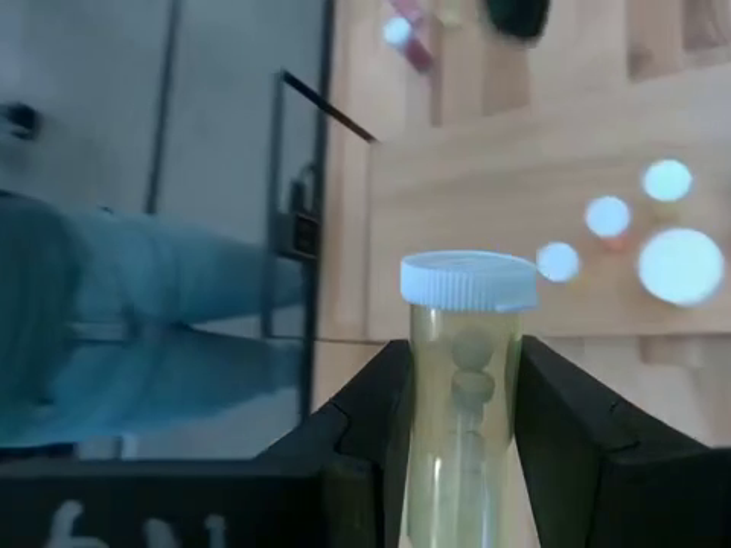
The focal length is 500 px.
**Question:** depth from camera for the surface at (616, 98)
[A] 0.150 m
[B] 0.238 m
[C] 0.602 m
[D] 0.379 m
**Answer:** [D] 0.379 m

**Question:** The surface at (320, 31) vs the surface at (165, 513): how much deeper into the scene is the first?
[A] 0.575 m
[B] 1.052 m
**Answer:** [A] 0.575 m

**Question:** If you measured from the camera, would the surface at (410, 355) or the surface at (99, 70) be closer?
[A] the surface at (99, 70)
[B] the surface at (410, 355)
**Answer:** [B] the surface at (410, 355)

**Question:** does the surface at (436, 375) exceed 0.07 m in distance from the camera
[A] Yes
[B] No
**Answer:** [A] Yes

**Question:** Does the surface at (427, 70) sit beyond the 1.1 m mark from the camera?
[A] No
[B] Yes
**Answer:** [A] No

**Question:** What distance separates the surface at (436, 375) from the surface at (427, 70)?
[A] 1.463 m
[B] 0.495 m
[C] 0.851 m
**Answer:** [B] 0.495 m

**Question:** What is the true 3D distance from the surface at (410, 355) to the surface at (320, 31)?
[A] 0.607 m
[B] 0.352 m
**Answer:** [A] 0.607 m

